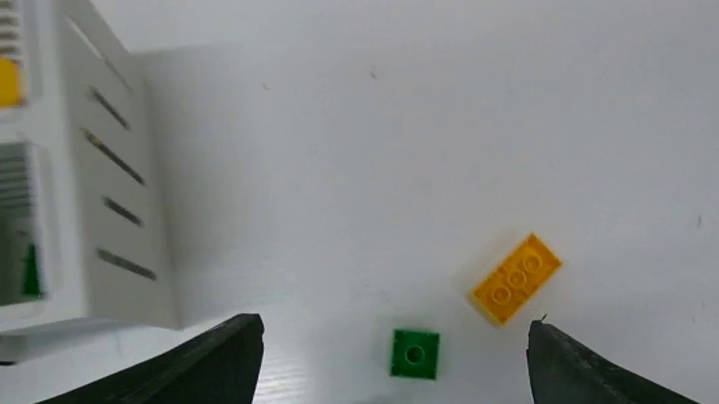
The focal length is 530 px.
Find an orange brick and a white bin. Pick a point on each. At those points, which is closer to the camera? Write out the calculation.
Orange brick: at (517, 278), depth ≈ 36.6 cm
White bin: at (113, 214), depth ≈ 27.7 cm
Comparison: 27.7 < 36.6
Closer to the camera: white bin
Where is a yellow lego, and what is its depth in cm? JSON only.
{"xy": [0, 80], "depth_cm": 28.8}
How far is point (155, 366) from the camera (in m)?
0.10
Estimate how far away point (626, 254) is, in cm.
39.6
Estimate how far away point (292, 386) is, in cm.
35.6
